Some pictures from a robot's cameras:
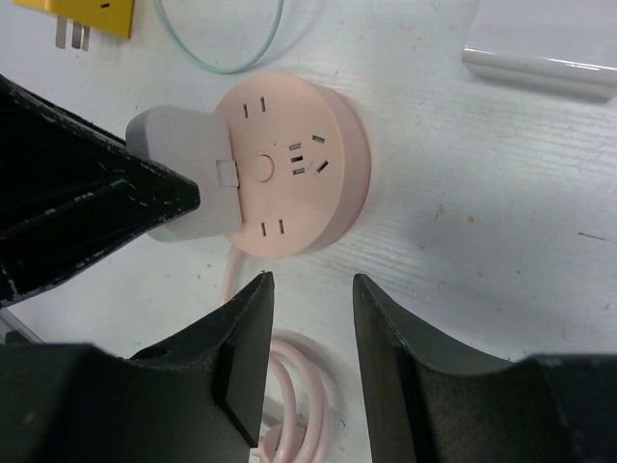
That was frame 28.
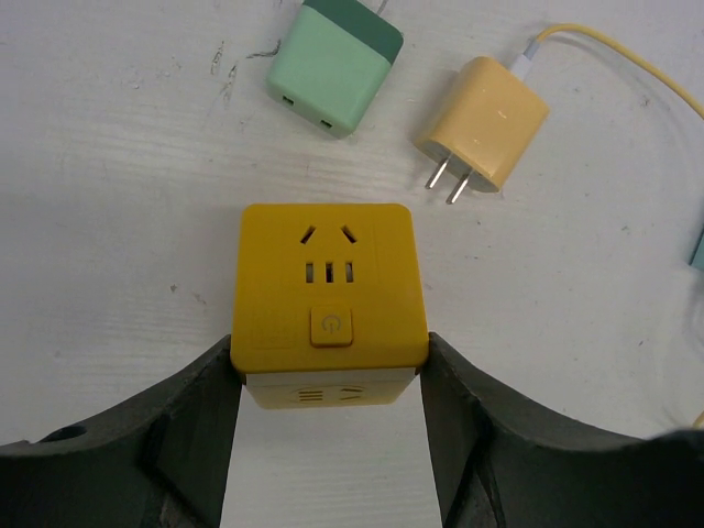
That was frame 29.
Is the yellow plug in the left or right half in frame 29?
Right
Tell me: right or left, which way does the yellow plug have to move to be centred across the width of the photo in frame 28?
Right
